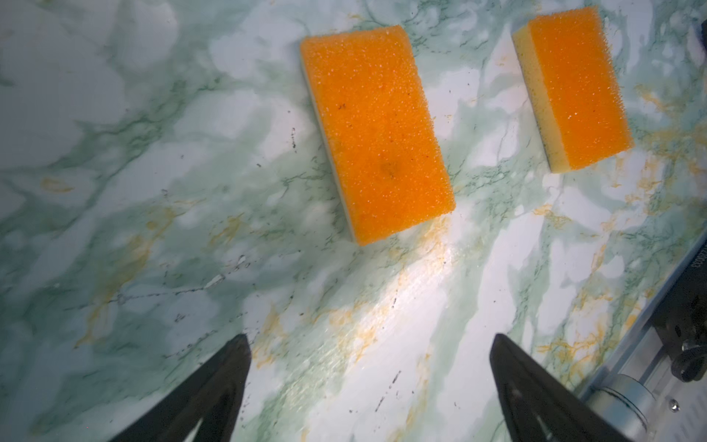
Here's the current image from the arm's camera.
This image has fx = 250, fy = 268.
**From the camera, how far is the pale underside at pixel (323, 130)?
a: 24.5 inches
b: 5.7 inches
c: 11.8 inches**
b

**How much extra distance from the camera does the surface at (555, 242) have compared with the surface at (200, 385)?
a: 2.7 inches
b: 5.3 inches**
b

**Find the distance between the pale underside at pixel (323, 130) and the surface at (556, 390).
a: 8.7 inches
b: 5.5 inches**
b

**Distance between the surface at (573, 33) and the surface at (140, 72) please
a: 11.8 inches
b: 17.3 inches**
a

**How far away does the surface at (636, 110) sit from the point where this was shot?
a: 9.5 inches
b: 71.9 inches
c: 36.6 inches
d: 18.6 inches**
a

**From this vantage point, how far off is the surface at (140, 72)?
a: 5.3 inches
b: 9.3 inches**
a

